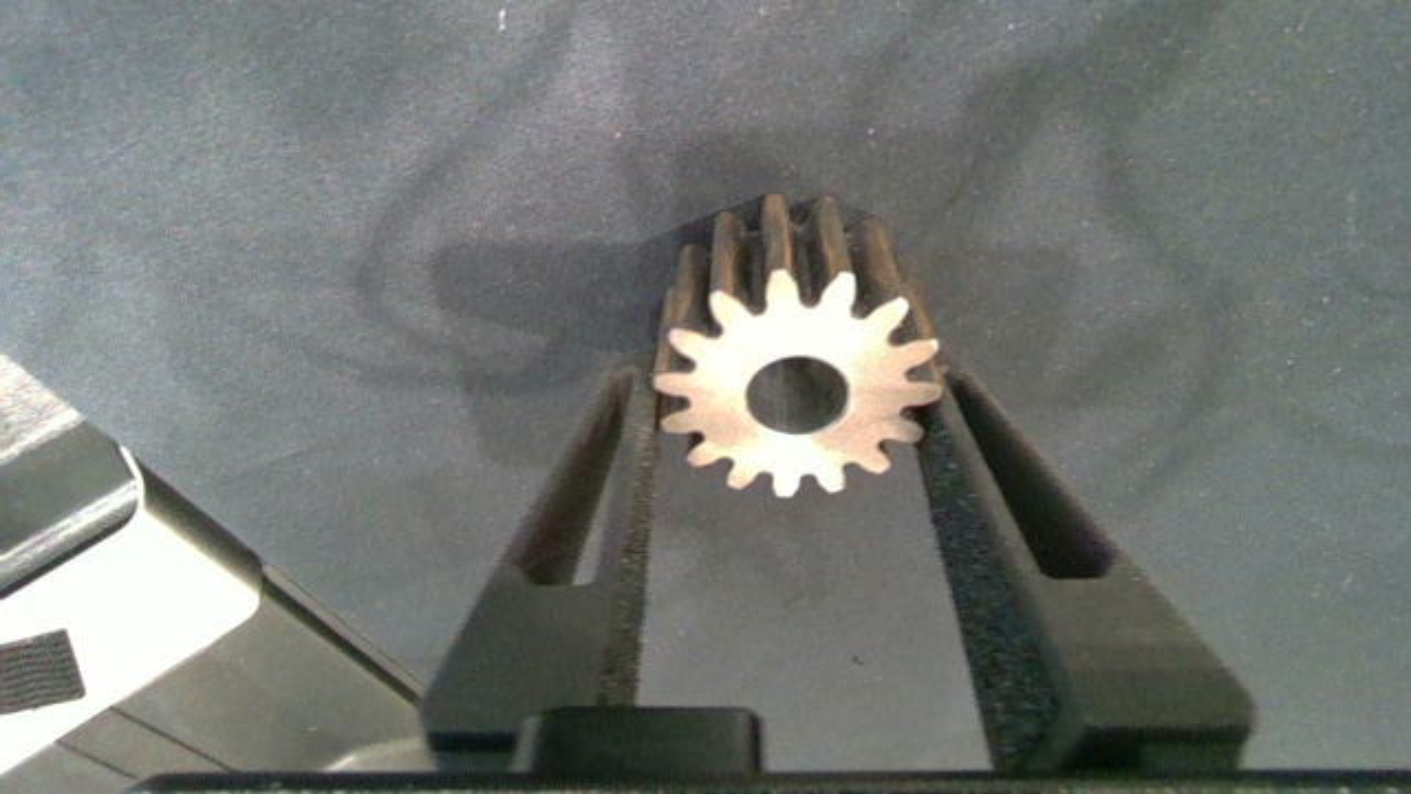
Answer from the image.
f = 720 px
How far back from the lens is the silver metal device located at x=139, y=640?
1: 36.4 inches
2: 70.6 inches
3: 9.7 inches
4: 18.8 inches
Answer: 3
